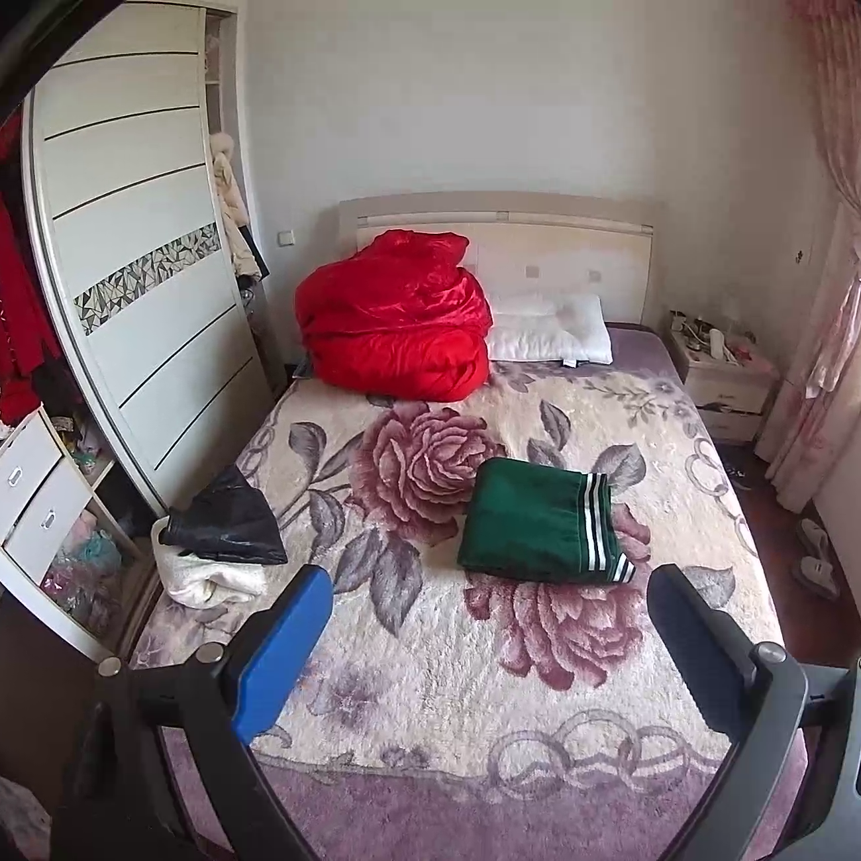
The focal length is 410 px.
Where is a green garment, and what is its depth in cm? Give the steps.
Position in the image: (539, 526)
Edges: (467, 511), (617, 537)
Size in the image = √((617 − 467)² + (537 − 511)²) = 152 px
Actual size ≈ 34.9 cm
Depth = focal length × actual size / size in the image = 410 × 34.9 / 152 = 94.1 cm
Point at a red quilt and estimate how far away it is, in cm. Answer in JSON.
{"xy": [395, 330], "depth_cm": 122.3}
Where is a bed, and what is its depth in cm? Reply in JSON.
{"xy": [418, 669], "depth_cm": 71.9}
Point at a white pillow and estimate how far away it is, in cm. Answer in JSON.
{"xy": [552, 330], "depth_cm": 142.2}
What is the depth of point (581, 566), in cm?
83.4
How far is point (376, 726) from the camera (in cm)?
62.5
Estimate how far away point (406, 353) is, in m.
1.19
